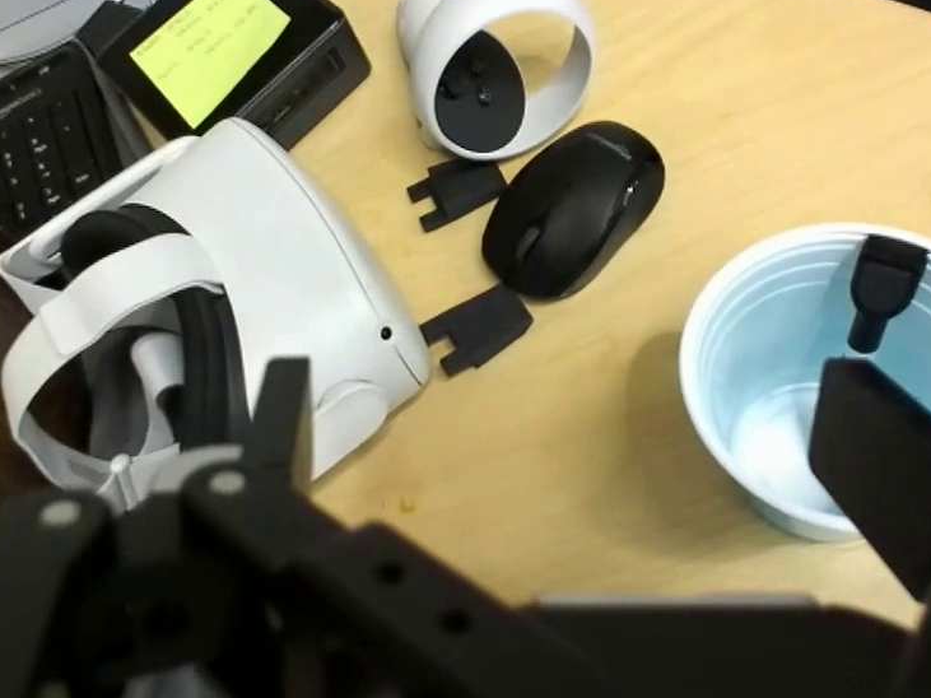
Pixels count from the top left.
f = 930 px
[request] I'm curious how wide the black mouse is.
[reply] 2.3 inches
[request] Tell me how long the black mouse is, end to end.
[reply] 3.6 inches
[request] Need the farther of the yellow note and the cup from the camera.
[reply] the yellow note
